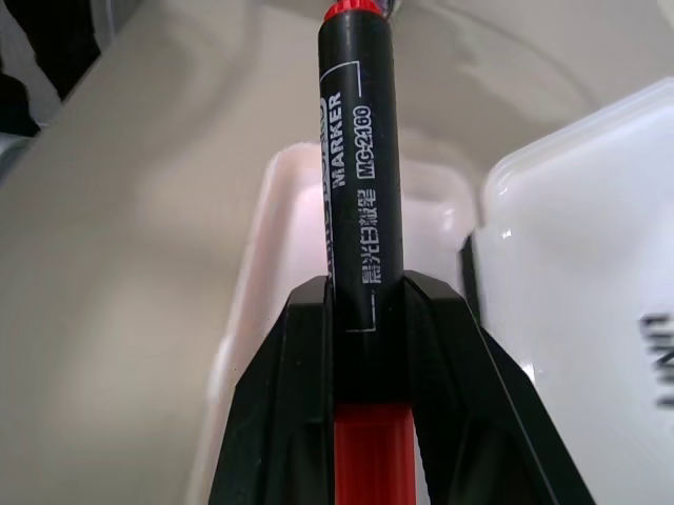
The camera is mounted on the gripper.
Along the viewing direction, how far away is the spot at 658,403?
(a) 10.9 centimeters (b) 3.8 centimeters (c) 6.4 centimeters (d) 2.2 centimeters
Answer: a
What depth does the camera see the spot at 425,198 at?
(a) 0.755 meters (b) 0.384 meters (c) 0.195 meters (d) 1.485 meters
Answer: c
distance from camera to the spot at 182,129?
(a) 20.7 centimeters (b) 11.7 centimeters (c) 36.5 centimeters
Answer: a
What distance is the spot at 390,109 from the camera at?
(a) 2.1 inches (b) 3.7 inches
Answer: b
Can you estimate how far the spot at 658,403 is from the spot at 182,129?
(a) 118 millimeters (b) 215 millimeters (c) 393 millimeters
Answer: b
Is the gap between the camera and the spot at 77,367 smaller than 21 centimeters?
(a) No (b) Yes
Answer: b
